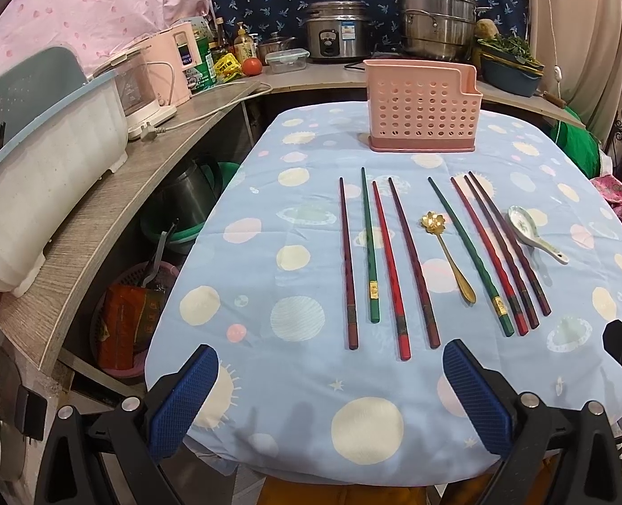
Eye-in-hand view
In this image, the depth of the spot at [395, 128] is roughly 384 mm.
From the look of it, the spot at [513, 104] is 549 mm from the camera.
Of the spot at [115, 167] and the spot at [306, 51], the shallower in depth is the spot at [115, 167].
Between the spot at [432, 411] and the spot at [115, 167], the distance is 578 mm.
From the lens, the spot at [299, 450] is about 163 mm away.
